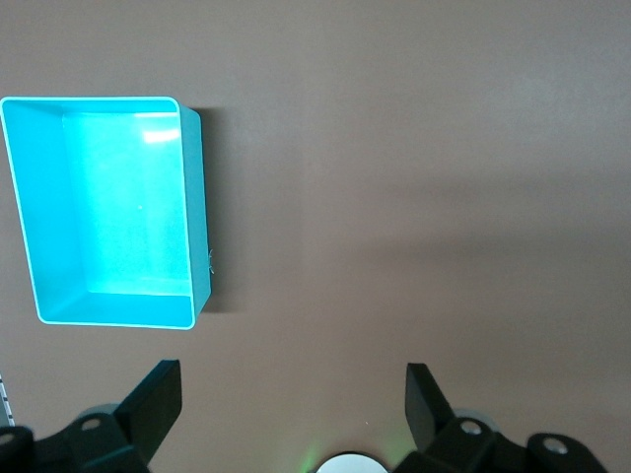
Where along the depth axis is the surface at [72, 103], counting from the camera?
52.1 cm

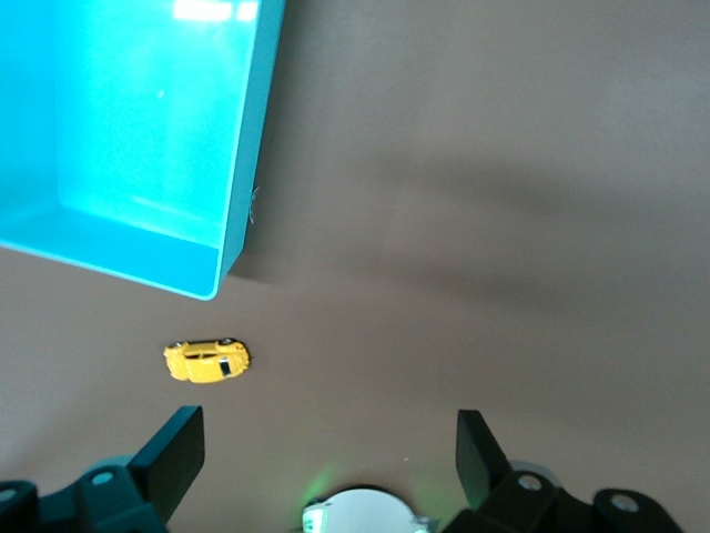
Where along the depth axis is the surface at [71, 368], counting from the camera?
58.8 cm

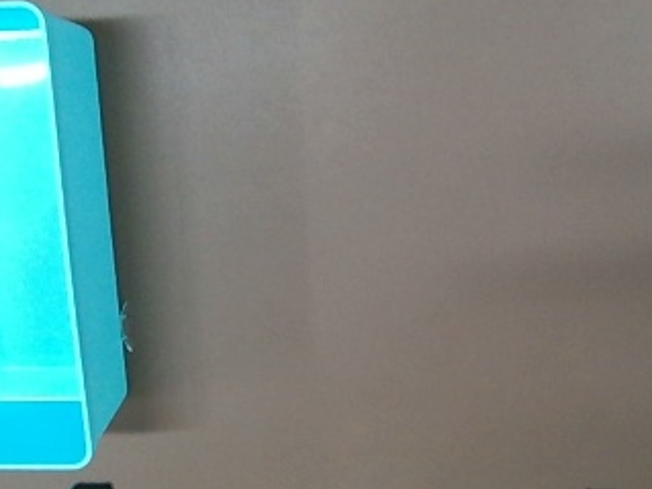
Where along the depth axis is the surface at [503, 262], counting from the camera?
61.8 cm

